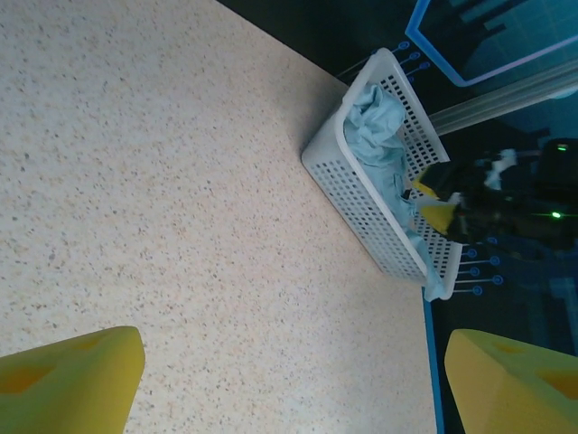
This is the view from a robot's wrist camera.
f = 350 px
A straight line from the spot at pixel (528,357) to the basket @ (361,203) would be 41.4 centimeters long.
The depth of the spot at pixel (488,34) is 53.6 centimeters.
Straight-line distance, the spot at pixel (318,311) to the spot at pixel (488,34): 49.2 centimeters.
